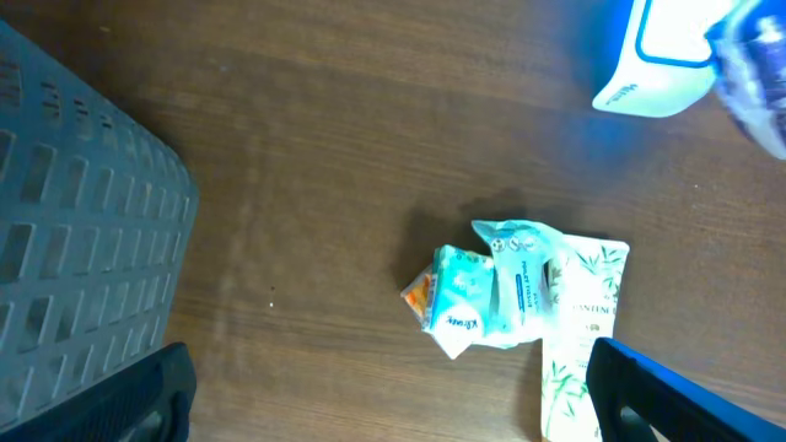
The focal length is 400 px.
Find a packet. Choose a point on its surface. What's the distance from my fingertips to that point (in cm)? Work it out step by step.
Where the fingertips would meet: pixel (389, 362), depth ~ 9.5 cm
Packet: pixel (522, 241), depth ~ 35.4 cm
Ahead = object depth - fingertip depth = 35.4 - 9.5 = 25.9 cm
Right of the fingertips ~ 11.6 cm
Down from the fingertips ~ -1.6 cm
Distance = sqrt(ahead**2 + right**2 + down**2) = sqrt(25.9**2 + 11.6**2 + (-1.6)**2) = 28.4 cm
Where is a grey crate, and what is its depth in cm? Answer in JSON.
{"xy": [100, 194], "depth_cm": 22.9}
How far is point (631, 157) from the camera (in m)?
0.40
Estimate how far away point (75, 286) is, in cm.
22.5
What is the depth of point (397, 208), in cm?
39.4
